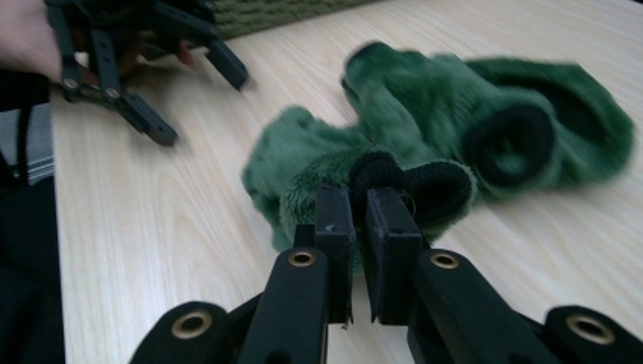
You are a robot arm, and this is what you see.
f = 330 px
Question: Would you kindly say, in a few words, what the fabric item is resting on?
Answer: A light wooden tabletop

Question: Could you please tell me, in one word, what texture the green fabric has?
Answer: Fuzzy

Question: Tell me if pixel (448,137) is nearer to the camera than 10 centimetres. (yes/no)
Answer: no

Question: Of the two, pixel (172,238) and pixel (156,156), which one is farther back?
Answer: pixel (156,156)

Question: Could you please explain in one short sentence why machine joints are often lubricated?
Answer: Lubrication reduces friction and wear between moving parts.

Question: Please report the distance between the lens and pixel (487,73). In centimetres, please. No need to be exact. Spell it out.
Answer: twenty-five centimetres

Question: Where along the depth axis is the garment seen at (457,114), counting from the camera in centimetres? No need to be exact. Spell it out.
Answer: nineteen centimetres

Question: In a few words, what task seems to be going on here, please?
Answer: Handling a piece of clothing

